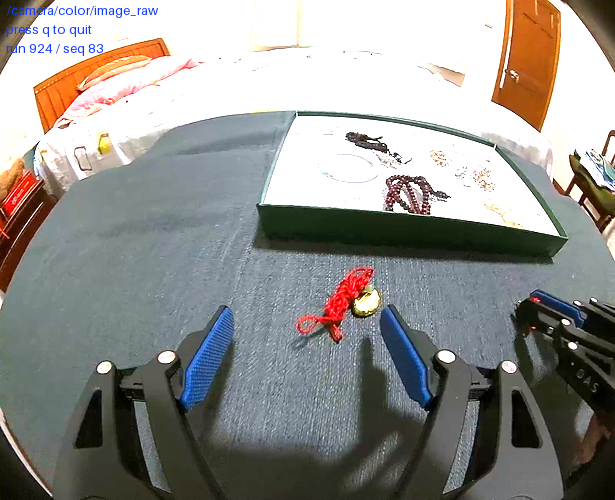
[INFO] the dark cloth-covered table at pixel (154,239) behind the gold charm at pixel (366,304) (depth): 1.7 inches
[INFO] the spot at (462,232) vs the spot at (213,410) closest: the spot at (213,410)
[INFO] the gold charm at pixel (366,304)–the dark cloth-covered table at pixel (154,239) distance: 7.4 inches
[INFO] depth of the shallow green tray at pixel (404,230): 6.3 inches
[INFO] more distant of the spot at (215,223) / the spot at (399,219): the spot at (215,223)
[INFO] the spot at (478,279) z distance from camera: 6.2 inches
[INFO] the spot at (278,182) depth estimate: 8.3 inches
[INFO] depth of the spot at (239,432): 3.8 inches
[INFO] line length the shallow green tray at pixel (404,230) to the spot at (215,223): 6.0 inches
